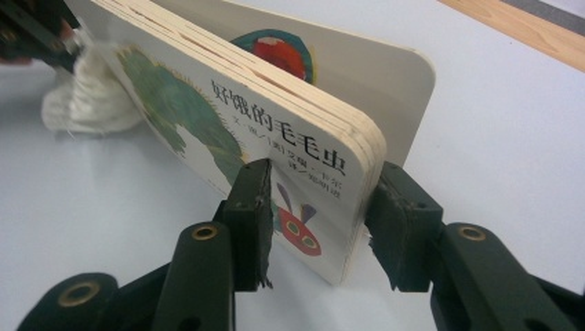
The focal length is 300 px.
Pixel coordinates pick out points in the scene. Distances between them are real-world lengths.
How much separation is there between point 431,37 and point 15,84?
16.83 inches

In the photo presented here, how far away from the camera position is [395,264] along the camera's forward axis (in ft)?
0.254

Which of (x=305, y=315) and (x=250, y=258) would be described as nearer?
(x=250, y=258)

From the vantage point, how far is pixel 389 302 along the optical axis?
16.3 centimetres

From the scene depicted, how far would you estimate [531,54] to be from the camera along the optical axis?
280 millimetres

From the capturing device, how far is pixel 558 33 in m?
0.327

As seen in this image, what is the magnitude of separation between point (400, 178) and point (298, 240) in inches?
3.39

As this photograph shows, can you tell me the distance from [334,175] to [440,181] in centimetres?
15.6

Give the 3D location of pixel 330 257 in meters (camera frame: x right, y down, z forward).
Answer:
(0.017, 0.041, 0.134)

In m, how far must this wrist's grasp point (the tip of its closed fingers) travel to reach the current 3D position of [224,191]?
0.102

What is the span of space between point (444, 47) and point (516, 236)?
0.196 m

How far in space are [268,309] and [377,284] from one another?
6.3cm

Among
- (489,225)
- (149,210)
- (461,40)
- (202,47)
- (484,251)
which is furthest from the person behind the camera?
(461,40)

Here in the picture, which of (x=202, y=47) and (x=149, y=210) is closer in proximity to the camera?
(x=202, y=47)

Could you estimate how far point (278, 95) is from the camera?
78mm

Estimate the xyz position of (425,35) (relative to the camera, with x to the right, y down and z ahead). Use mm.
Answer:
(138, -134, 308)

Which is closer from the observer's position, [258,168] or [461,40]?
[258,168]

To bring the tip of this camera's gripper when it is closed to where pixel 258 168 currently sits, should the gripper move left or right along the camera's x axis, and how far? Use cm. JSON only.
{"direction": "left", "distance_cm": 1.9}

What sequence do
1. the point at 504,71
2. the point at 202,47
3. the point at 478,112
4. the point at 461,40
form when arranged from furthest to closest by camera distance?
the point at 461,40, the point at 504,71, the point at 478,112, the point at 202,47

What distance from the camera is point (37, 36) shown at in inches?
7.47

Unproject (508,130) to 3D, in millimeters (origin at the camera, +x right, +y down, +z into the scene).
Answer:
(166, -27, 228)

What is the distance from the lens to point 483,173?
20.7cm

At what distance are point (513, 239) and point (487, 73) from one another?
0.161 m

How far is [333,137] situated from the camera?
0.070m

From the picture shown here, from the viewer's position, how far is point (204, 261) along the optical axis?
0.198 feet

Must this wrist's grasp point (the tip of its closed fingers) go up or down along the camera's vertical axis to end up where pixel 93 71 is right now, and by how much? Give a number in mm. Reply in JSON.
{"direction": "up", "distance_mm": 72}

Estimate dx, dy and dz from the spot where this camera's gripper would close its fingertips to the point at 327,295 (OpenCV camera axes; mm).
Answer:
(11, 66, 55)
